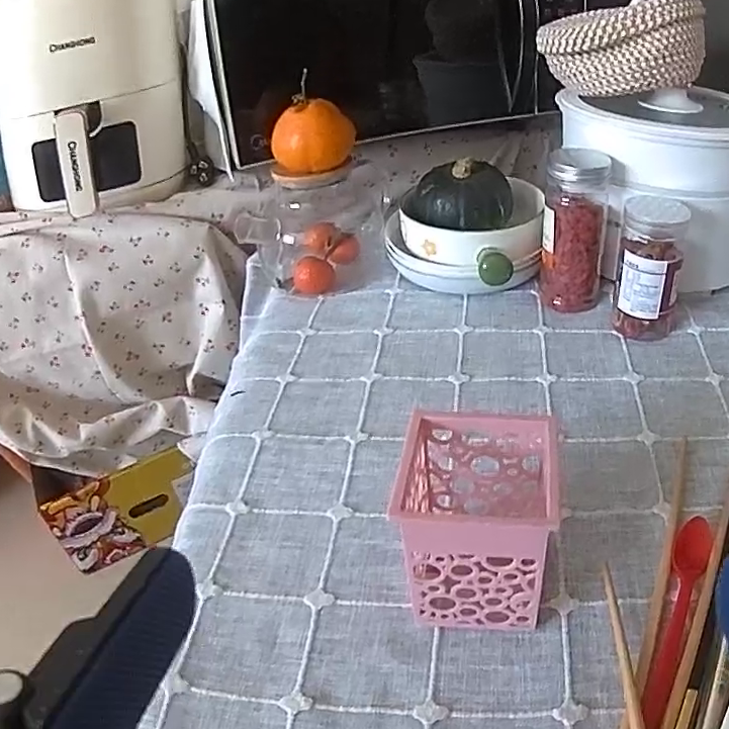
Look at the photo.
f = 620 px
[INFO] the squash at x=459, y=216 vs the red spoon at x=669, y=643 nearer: The red spoon
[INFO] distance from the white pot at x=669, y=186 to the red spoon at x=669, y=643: 38.4 cm
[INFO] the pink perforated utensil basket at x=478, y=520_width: 7.4 cm
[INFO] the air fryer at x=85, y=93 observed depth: 53.2 cm
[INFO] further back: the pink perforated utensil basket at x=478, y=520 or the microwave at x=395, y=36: The microwave
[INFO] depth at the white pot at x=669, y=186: 51.0 cm
